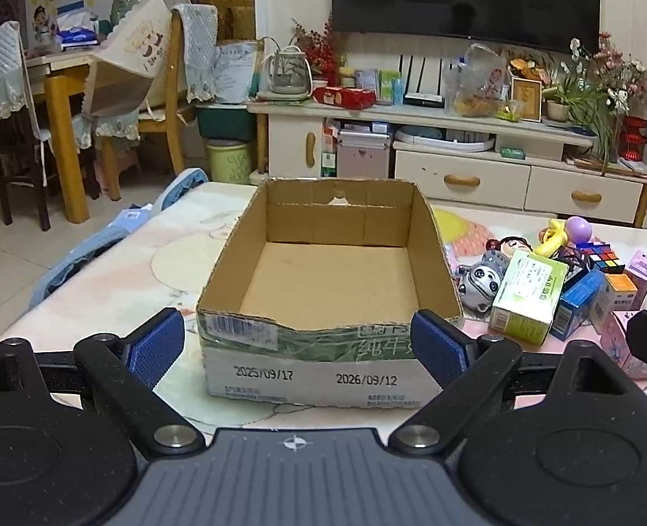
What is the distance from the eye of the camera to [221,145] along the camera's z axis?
1.602 m

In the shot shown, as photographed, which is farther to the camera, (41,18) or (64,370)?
(41,18)

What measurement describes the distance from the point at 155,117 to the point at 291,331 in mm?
1433

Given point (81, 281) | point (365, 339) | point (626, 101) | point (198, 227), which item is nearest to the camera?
point (365, 339)

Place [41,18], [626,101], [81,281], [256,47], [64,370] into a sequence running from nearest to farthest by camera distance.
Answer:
[64,370], [81,281], [626,101], [256,47], [41,18]

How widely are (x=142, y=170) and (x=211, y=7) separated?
2.781 feet

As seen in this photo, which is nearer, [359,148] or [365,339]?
[365,339]

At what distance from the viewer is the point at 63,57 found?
113.9 cm

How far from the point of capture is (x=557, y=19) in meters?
1.185

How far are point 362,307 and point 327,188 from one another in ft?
0.514

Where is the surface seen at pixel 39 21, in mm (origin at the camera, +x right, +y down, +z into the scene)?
(-1745, -1432, 1804)

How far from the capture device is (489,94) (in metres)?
1.262

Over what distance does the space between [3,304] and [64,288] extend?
3.065 ft

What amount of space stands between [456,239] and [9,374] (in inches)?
22.54

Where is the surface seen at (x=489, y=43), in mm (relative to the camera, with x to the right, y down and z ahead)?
(651, -815, 1352)

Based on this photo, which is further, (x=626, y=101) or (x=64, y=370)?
(x=626, y=101)

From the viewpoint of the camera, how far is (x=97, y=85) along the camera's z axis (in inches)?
50.33

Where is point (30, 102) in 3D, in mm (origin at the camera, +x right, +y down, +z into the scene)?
(-1049, -545, 1145)

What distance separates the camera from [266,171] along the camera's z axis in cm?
159.0

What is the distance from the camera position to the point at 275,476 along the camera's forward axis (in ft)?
0.178

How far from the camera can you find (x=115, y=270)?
45.6cm

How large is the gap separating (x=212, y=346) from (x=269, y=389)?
0.177ft

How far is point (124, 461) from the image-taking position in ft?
0.170
